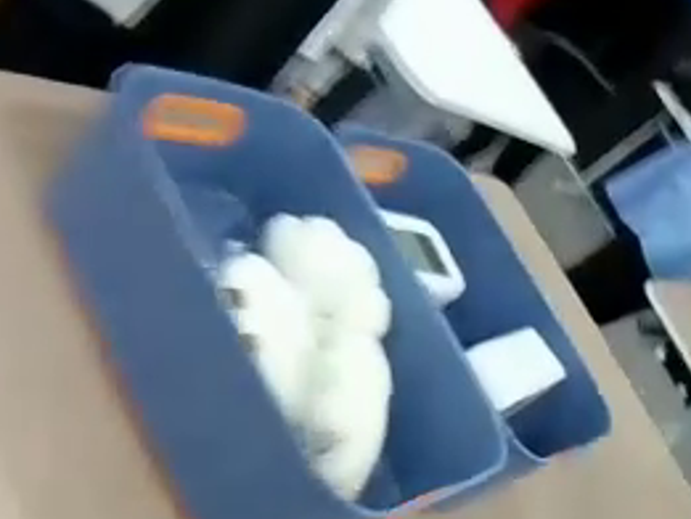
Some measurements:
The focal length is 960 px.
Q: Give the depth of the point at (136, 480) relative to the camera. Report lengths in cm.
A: 47.0 cm
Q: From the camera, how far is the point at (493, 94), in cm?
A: 145.0 cm
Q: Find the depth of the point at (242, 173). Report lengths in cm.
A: 67.7 cm
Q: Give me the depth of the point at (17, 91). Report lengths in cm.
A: 57.5 cm
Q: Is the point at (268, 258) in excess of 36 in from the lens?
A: no
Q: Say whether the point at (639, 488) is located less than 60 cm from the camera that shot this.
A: no
